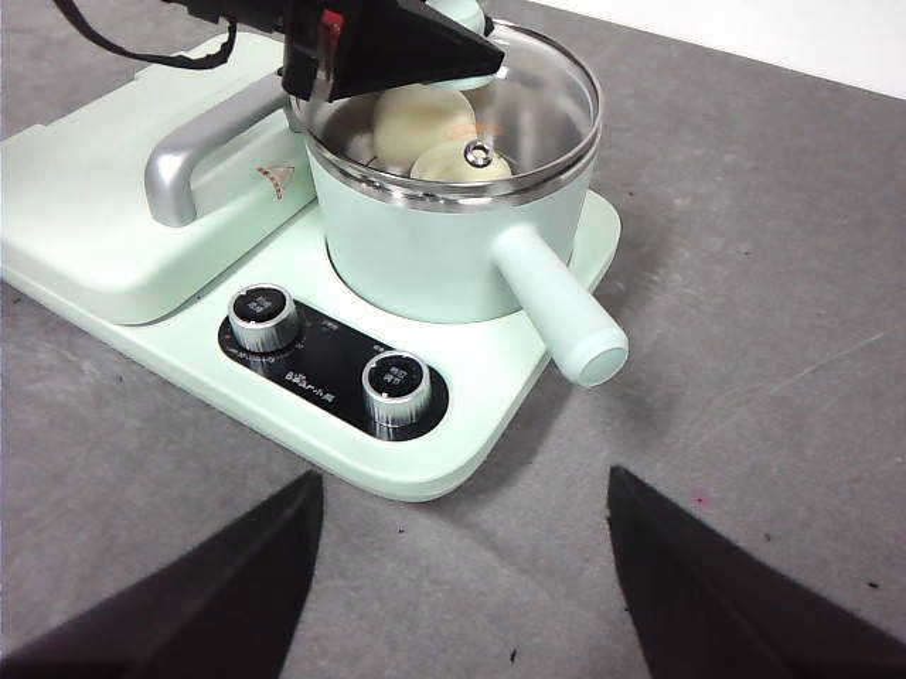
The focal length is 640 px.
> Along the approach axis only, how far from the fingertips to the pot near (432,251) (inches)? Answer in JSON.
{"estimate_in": 8.0}
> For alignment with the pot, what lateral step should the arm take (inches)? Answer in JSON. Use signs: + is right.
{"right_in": -0.6}
